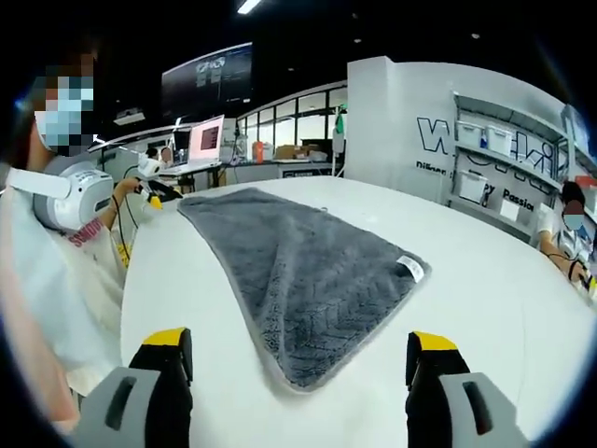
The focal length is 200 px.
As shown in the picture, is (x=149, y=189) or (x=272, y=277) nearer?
(x=272, y=277)

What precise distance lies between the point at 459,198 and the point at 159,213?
2289 mm

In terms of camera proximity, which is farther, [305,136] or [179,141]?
[305,136]

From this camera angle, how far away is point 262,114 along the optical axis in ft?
16.70

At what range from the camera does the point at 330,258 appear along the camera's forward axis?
1.040 ft

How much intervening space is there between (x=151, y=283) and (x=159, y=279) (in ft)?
0.05

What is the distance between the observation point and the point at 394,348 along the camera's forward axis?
0.17 metres

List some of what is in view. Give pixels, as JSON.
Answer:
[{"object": "light shirt", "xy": [47, 280]}]

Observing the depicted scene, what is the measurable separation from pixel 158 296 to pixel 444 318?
0.40 m

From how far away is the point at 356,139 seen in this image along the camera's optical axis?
8.822 ft

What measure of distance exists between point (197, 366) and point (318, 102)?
4.74 m

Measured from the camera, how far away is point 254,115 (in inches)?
209.96

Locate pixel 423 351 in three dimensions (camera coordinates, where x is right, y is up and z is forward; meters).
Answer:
(0.060, -0.054, 0.070)

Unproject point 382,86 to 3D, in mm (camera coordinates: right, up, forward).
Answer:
(1216, 2228, 2012)

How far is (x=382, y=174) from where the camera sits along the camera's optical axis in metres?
2.57

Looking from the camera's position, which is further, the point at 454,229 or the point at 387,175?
the point at 387,175

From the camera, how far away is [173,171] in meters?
0.74

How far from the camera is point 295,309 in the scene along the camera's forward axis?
21.4cm
